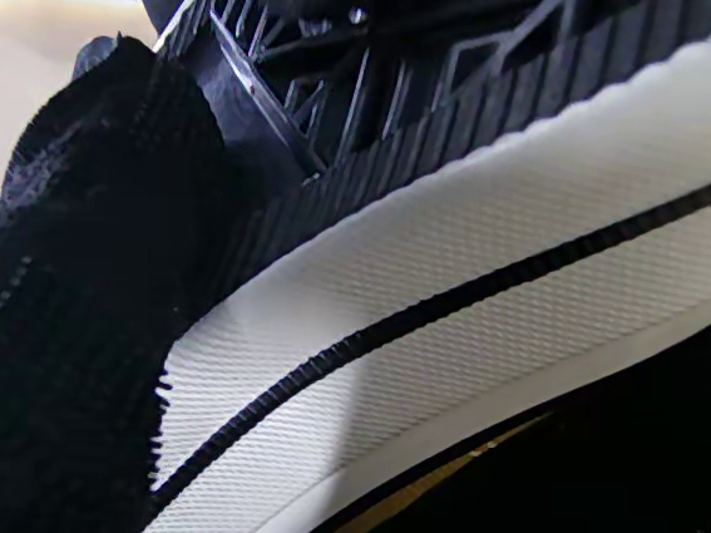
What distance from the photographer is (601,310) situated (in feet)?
0.24

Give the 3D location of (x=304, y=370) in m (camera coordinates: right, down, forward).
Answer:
(-0.006, 0.012, 0.077)

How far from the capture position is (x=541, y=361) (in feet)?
0.25

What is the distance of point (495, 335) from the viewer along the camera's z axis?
0.07 metres

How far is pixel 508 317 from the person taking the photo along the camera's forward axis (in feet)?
0.24

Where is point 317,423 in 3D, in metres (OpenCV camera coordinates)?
(-0.005, 0.018, 0.079)

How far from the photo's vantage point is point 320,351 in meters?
0.08

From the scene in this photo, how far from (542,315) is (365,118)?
30 millimetres

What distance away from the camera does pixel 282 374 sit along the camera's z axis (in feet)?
0.26

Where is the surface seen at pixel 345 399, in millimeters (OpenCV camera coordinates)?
(-1, 15, 78)

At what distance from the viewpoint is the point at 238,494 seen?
0.08m

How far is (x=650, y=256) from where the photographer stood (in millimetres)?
69

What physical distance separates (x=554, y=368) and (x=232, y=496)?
42mm

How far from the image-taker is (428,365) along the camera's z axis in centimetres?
7.6
